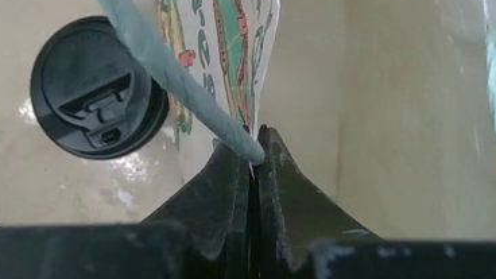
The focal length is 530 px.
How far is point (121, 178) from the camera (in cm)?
43.6
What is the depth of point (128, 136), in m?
0.324
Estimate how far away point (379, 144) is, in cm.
38.5
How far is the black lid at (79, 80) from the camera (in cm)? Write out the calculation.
Real span: about 8.5 cm
Edges: (48, 40), (134, 150)
Span in the image = sqrt((134 - 48)^2 + (150 - 40)^2) = 140 px
Depth = focal length * real span / span in the image = 530 * 8.5 / 140 = 32.2 cm
